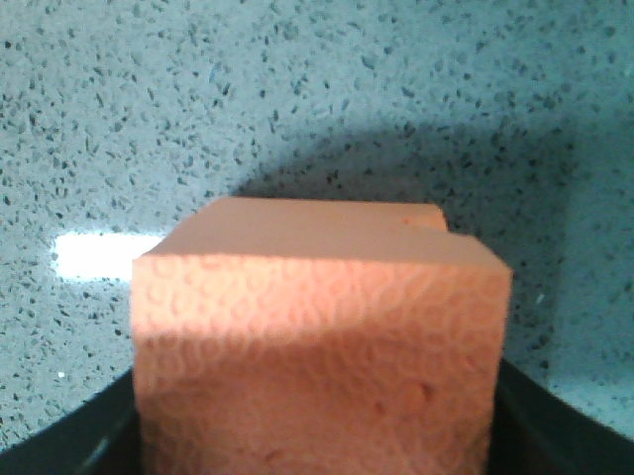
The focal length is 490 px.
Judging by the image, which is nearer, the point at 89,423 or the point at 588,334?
the point at 89,423

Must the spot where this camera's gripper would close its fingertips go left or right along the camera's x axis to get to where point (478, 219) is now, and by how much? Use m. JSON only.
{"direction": "right", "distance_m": 0.043}

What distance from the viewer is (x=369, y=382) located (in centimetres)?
7.9

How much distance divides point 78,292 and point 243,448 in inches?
3.64

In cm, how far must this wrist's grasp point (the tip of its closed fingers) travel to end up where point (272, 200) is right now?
4.4

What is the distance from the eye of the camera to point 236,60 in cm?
13.3

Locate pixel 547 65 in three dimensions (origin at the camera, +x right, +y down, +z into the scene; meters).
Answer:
(0.060, -0.041, 0.126)

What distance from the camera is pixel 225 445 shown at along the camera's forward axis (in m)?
0.07

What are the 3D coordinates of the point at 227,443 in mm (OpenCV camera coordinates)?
(-14, 35, 78)

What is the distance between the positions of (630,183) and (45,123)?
162 mm

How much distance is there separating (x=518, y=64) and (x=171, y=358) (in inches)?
4.31

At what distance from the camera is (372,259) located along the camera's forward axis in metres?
0.08

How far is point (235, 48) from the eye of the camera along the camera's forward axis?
132mm

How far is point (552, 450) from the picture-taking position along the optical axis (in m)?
0.06

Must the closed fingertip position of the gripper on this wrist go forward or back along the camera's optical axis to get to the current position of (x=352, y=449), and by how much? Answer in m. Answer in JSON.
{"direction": "back", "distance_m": 0.035}

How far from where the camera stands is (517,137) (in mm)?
130

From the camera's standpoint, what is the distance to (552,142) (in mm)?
130

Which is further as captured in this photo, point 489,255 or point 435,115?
point 435,115

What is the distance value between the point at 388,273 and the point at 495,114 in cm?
7.5

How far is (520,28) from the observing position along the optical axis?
0.411 ft

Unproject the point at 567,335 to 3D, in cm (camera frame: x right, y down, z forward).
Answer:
(7.2, 3.1, 13.9)

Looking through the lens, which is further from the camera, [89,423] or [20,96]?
[20,96]

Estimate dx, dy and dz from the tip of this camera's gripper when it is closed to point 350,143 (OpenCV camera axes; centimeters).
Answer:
(0.7, -5.5, 1.8)

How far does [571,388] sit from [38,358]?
162mm

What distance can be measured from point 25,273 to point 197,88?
7.8cm
